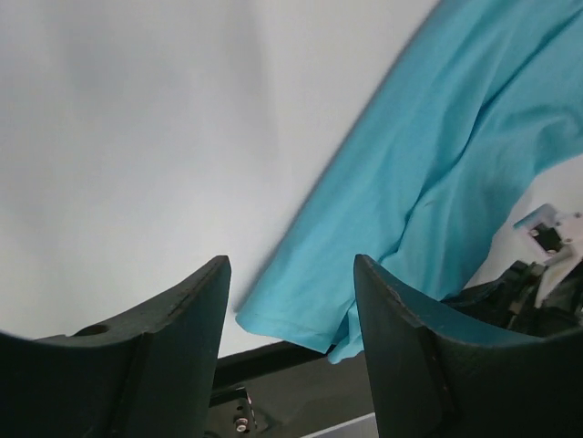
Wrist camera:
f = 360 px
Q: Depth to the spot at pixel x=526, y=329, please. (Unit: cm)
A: That's 27.8 cm.
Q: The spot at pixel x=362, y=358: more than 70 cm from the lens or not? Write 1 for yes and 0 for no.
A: 0
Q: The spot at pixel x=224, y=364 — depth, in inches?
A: Somewhere near 13.2 in.
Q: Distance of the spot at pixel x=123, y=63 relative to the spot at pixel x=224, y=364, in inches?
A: That's roughly 10.3 in.
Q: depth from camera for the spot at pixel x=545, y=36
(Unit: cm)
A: It's about 26.2 cm away.
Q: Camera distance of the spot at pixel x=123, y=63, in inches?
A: Somewhere near 7.9 in.
